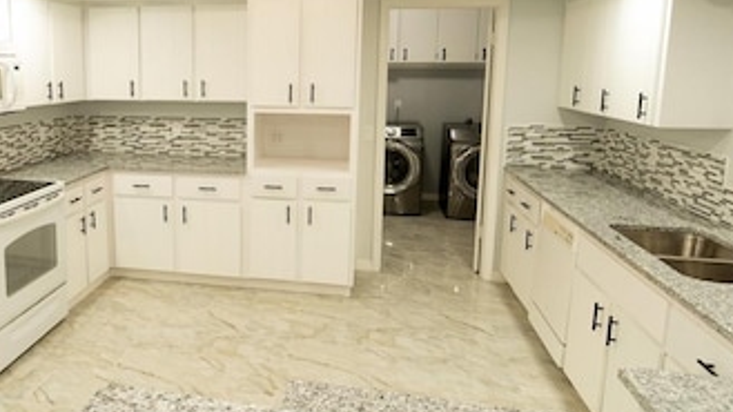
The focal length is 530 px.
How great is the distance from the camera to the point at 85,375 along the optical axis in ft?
8.67

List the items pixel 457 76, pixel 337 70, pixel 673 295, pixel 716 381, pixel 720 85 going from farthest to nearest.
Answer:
1. pixel 457 76
2. pixel 337 70
3. pixel 720 85
4. pixel 673 295
5. pixel 716 381

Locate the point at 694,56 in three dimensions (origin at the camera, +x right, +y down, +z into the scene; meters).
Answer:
(1.44, -0.72, 2.83)

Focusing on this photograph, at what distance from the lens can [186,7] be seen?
11.8 ft

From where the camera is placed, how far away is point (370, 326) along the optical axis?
3552 mm

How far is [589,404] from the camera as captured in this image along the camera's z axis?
287 cm

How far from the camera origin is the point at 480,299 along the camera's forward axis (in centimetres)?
409

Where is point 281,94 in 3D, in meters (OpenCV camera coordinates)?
(-0.60, -0.78, 3.56)

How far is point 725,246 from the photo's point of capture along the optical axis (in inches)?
107

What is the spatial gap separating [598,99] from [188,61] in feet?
8.72

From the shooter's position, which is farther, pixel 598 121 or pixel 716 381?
pixel 598 121

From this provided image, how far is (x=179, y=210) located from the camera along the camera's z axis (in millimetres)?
3658

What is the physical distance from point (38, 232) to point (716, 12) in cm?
361

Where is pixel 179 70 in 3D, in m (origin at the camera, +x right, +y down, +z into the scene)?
(-1.41, -1.02, 3.68)

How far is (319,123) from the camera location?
13.6 ft

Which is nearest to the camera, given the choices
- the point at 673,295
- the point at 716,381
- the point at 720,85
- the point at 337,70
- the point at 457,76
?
the point at 716,381

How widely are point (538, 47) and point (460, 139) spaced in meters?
1.87

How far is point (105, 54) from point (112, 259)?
1572mm

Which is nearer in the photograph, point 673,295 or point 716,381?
point 716,381

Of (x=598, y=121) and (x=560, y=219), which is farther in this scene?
(x=598, y=121)

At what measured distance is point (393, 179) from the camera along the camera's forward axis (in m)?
5.91

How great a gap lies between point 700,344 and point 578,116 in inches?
94.4

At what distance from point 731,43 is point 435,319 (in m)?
2.11
